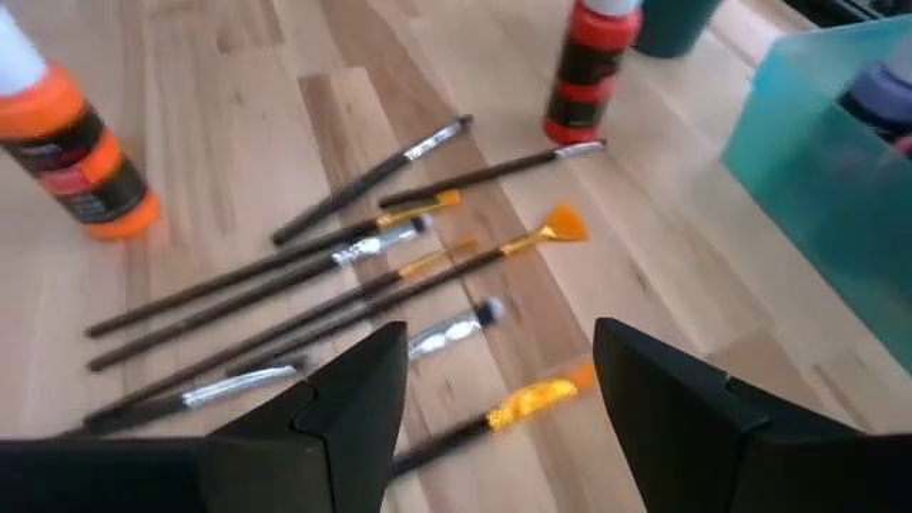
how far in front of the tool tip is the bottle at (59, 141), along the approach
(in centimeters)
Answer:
8.1 centimeters
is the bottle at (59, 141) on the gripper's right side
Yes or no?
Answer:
no
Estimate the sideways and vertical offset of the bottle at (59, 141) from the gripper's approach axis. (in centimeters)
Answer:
16.4 centimeters left, 3.6 centimeters up
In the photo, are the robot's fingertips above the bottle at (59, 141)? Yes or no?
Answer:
no
